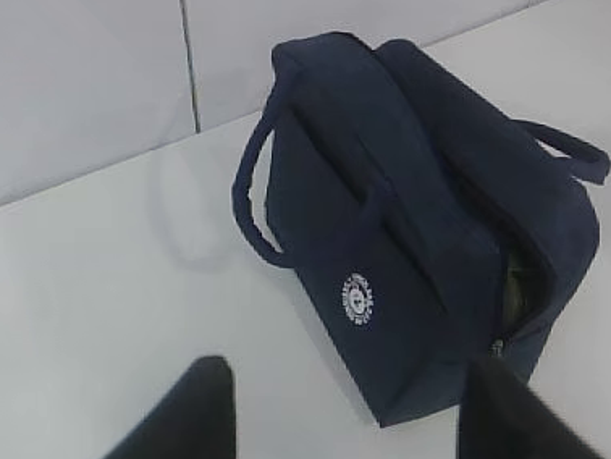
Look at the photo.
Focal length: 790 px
Depth to the spot at pixel x=408, y=395, please. Report lengths in inches.
19.8 inches
Is the spot at pixel x=356, y=76 farther from the camera than the spot at pixel x=49, y=49, or is it the other way around?
the spot at pixel x=49, y=49
What depth would a depth sensor at the camera report for the spot at pixel x=42, y=257 in inches?
24.5 inches
Estimate depth: the spot at pixel x=8, y=4. Report lengths in inches.
20.2 inches
